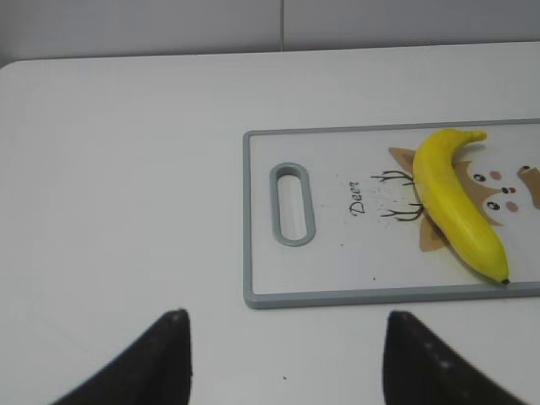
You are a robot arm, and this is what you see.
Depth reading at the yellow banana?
0.436 m
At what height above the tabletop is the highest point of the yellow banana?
0.041 m
